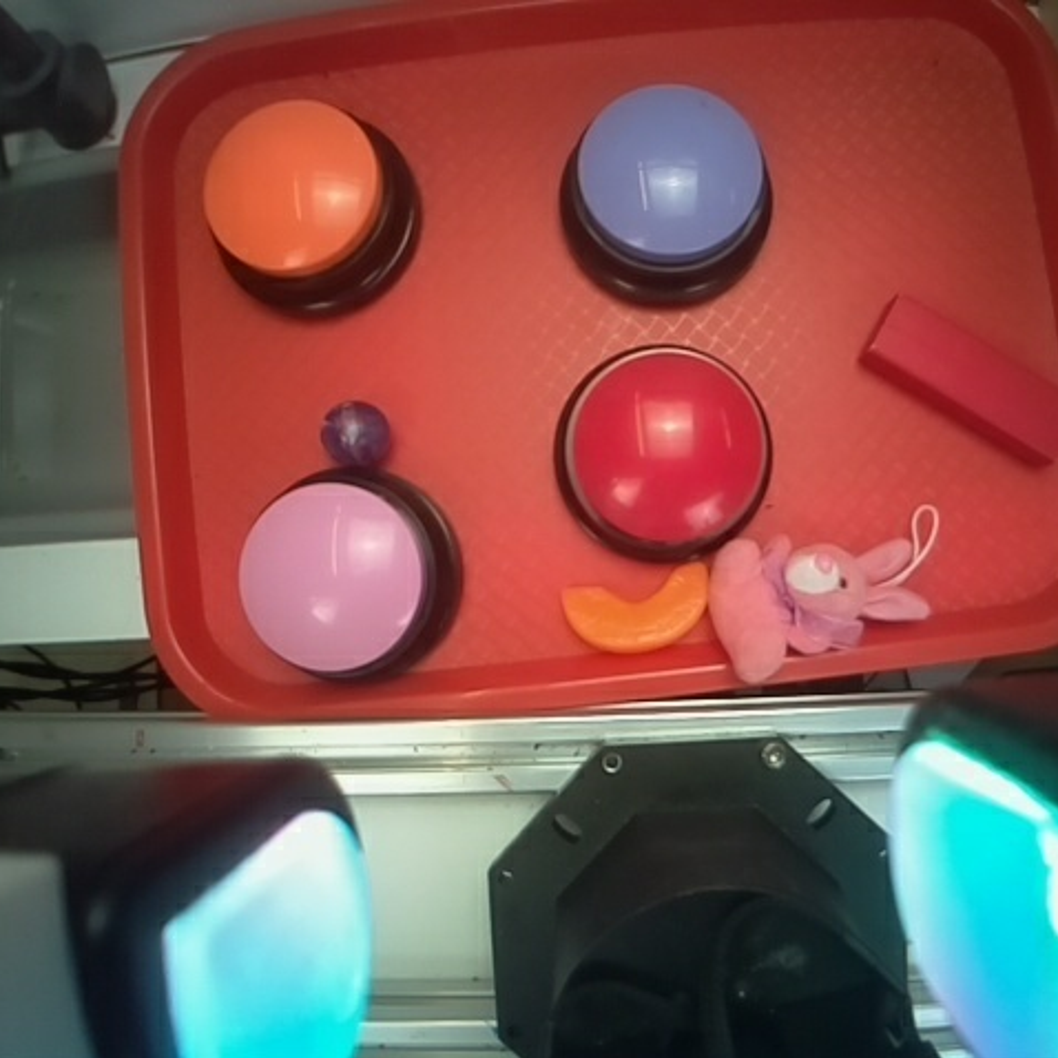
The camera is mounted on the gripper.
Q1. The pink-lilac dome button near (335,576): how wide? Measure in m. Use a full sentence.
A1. A gripper closing on the pink-lilac dome button near (335,576) needs an opening of about 0.079 metres.

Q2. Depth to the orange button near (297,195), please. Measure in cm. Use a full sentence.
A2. In camera coordinates, the orange button near (297,195) has a depth of 26.1 centimetres.

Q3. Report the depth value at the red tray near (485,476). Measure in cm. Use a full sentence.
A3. From where the picture was taken, the red tray near (485,476) is about 29.7 centimetres away.

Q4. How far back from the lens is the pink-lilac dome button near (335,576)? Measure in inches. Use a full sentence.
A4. Looking through the camera, the pink-lilac dome button near (335,576) is about 10.3 inches away.

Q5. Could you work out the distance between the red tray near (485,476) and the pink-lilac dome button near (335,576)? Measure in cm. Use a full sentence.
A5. The estimated distance from the pink-lilac dome button near (335,576) to the red tray near (485,476) is 7.1 centimetres.

